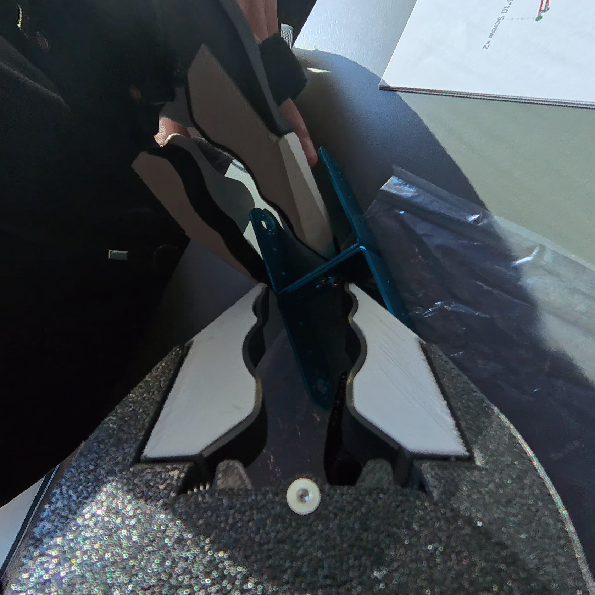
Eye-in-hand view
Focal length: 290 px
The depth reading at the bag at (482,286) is 12.2 centimeters.
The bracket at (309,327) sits 16.6 centimeters from the camera.
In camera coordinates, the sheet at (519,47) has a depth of 12.4 centimeters.
